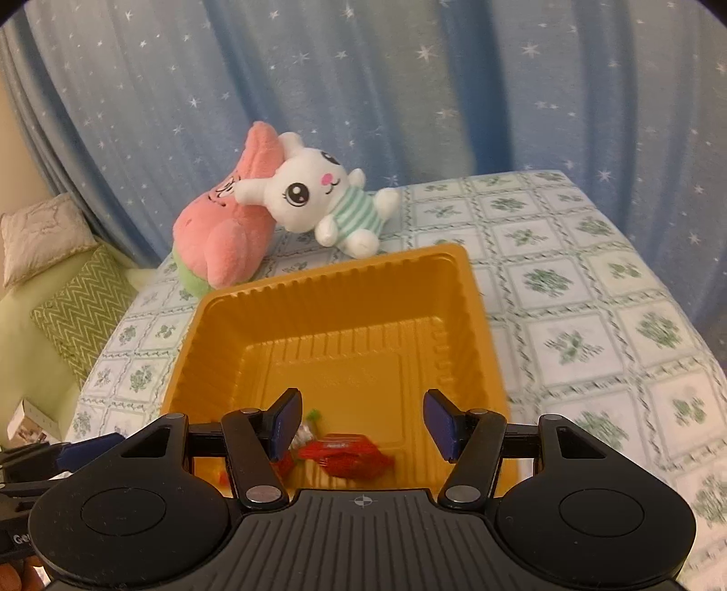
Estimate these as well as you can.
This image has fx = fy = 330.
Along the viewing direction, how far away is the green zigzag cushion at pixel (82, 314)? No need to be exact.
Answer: Roughly 875 mm
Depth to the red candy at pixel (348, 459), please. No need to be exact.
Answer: Roughly 217 mm
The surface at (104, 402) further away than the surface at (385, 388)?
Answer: Yes
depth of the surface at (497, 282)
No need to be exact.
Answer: Roughly 341 mm
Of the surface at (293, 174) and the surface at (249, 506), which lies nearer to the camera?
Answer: The surface at (249, 506)
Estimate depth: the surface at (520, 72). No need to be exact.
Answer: Roughly 423 mm
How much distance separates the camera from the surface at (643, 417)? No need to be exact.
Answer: Roughly 195 mm
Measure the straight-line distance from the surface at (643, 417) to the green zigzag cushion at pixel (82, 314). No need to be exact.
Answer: Roughly 1374 mm
